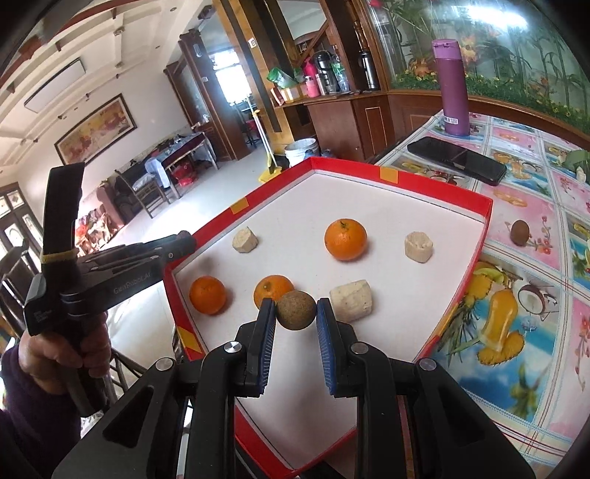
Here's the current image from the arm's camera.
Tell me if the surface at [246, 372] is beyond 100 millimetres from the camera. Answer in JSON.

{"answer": false}

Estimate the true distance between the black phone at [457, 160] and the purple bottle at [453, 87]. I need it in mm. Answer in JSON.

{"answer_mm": 209}

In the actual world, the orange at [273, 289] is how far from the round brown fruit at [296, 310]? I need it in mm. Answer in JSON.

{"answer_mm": 44}

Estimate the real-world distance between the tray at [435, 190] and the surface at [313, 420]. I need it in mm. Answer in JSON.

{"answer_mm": 227}

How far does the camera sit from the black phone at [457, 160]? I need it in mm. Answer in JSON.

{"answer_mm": 255}

